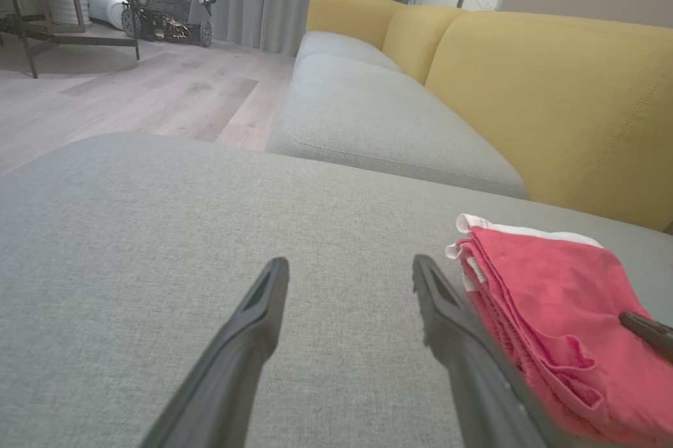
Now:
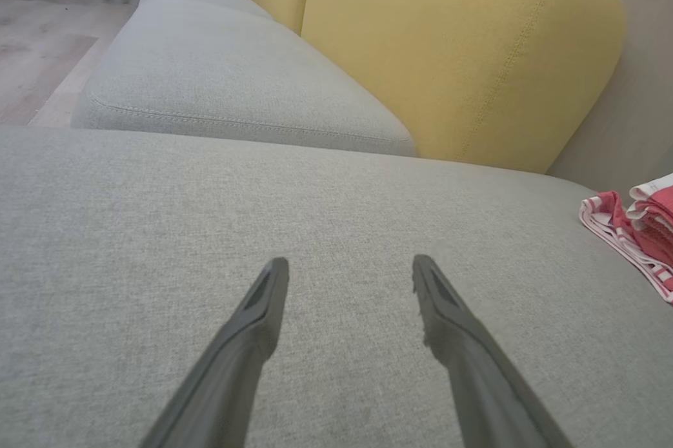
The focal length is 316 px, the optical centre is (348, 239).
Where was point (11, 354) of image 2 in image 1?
[311, 264]
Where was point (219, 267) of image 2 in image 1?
[397, 246]
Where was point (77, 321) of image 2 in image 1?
[335, 257]
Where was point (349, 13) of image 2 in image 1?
[474, 71]
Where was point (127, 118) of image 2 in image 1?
[310, 151]
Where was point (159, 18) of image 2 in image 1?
[321, 75]
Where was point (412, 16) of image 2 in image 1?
[535, 78]
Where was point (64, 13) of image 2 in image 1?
[235, 60]
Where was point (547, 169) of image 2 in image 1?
[666, 227]
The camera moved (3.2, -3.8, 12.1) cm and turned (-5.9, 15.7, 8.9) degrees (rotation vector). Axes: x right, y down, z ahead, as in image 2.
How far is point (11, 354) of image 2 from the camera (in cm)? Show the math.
Same point in image 1: (311, 264)
Lens distortion: too large to triangulate
Depth ≈ 11.0 cm
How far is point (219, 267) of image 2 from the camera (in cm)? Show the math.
Same point in image 1: (397, 246)
Lens distortion: small
Corrected for the turn = (397, 246) rotated by (5.9, -15.7, -8.9) degrees = (308, 212)
Parallax in x = 308 - 219 = 89 px
Pixels from centre = 308 - 348 = -40 px
Depth = (focal length · move right - pixels from centre · move ahead) / parallax = (316 · 3.2 - (-40) · 12.1) / 89 = (1011.2 - (-484)) / 89 = 1495.2 / 89 = 16.8 cm
